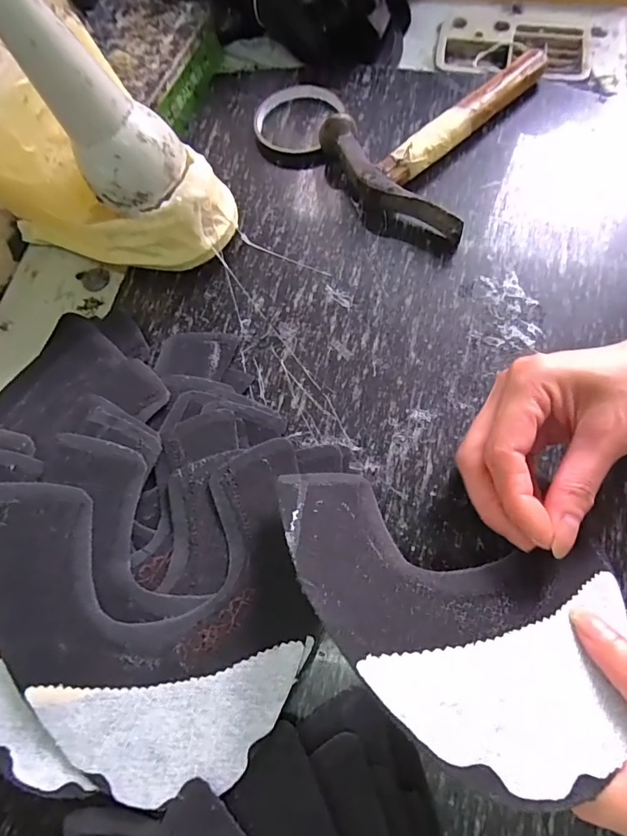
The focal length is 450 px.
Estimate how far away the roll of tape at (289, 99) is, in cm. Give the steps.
Endpoints: (254, 113), (345, 113)
Actual span ≈ 8.1 cm
Span in the image = 345 − 254 = 91 px
Distance = focal length × actual span ÷ span in the image = 450 × 8.1 ÷ 91 = 40.1 cm
